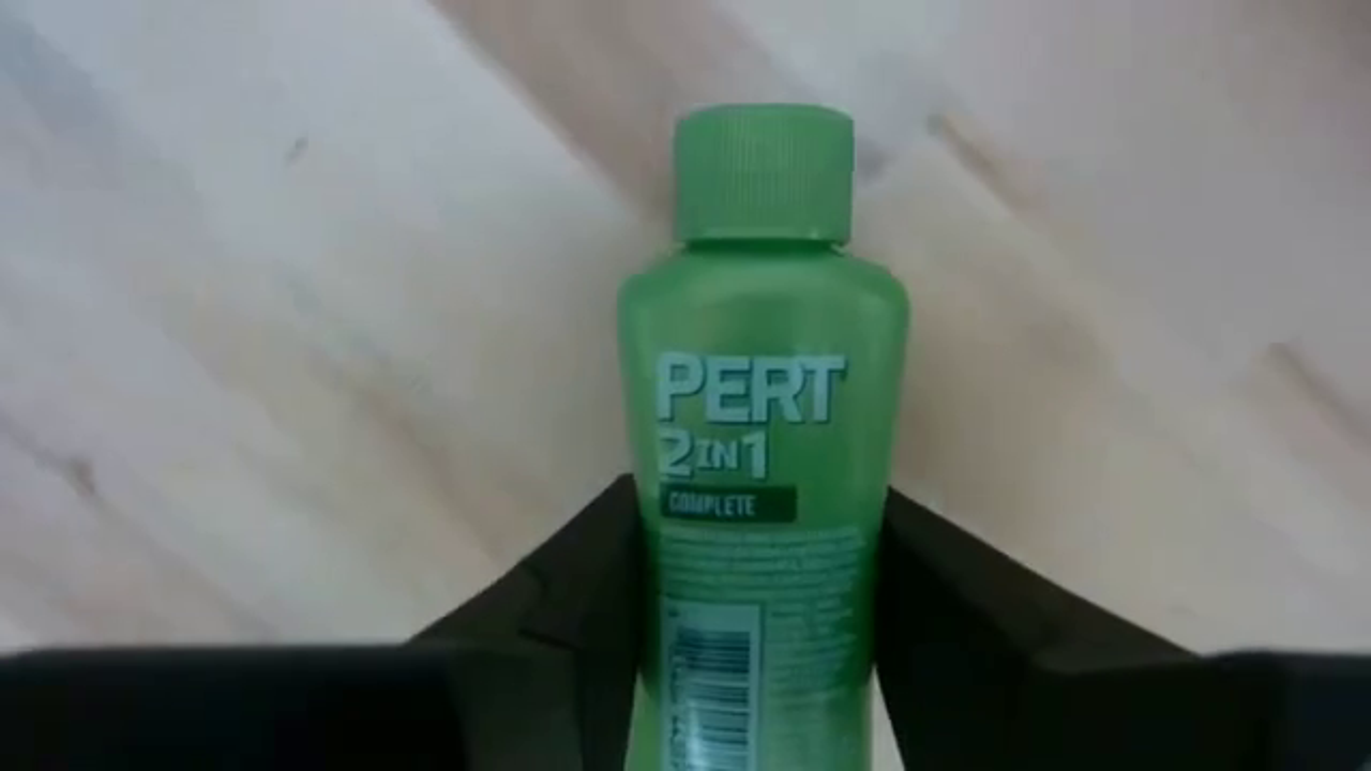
Compared with 3.2 cm, is the cap located at (763, 153) narrower?
[A] No [B] Yes
B
The cap located at (763, 153) remains still. In the picture, must the green bottle travel down or up to get to it?
[A] down [B] up
B
